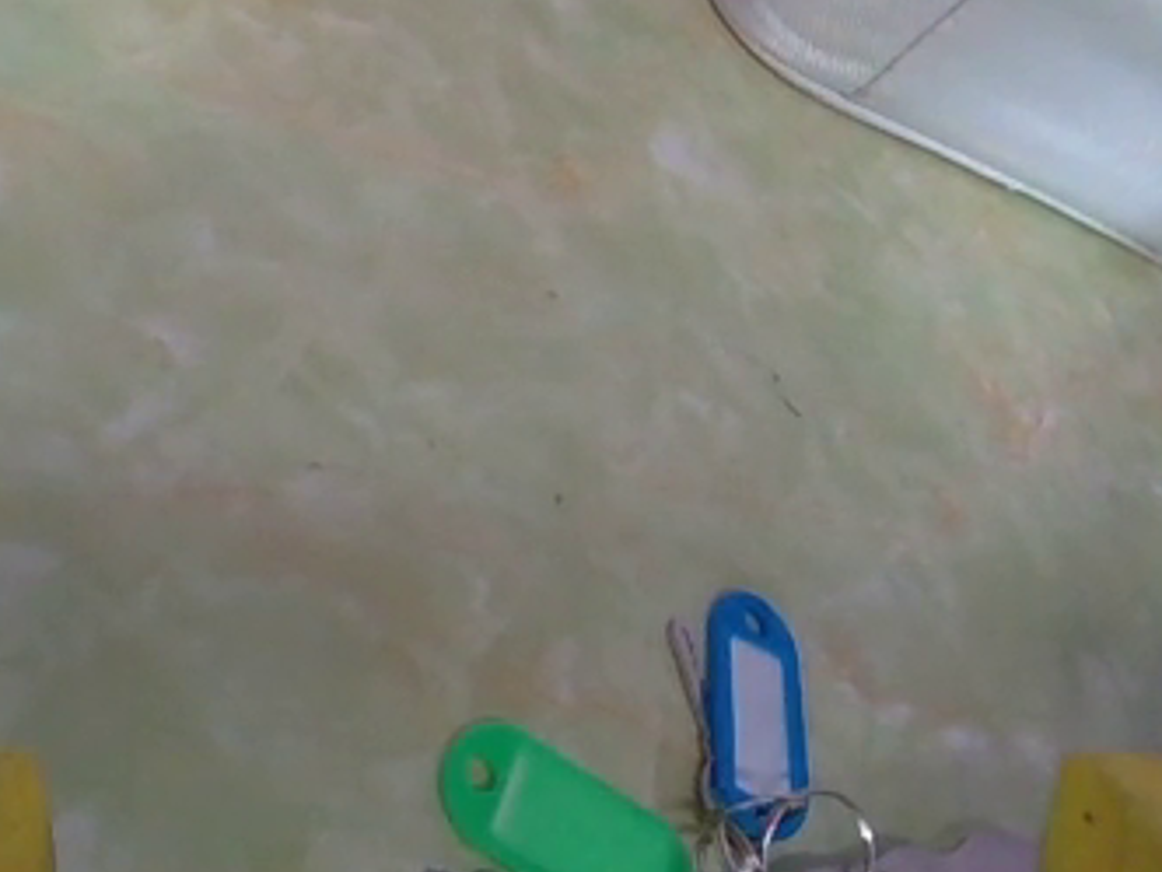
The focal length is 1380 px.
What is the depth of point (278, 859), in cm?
19.5
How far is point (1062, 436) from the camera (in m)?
0.38
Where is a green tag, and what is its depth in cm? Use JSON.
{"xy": [523, 803], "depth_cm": 21.5}
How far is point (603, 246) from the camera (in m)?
0.31
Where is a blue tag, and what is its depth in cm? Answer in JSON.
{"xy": [757, 716], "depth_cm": 25.5}
